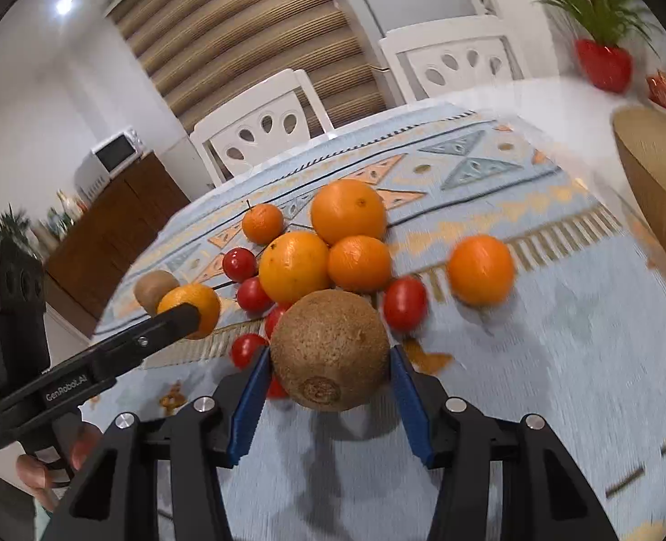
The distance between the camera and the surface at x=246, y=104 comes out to 0.623m.
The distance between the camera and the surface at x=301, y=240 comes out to 0.191m.
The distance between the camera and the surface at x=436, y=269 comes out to 0.180m.
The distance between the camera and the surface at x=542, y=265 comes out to 0.142m.
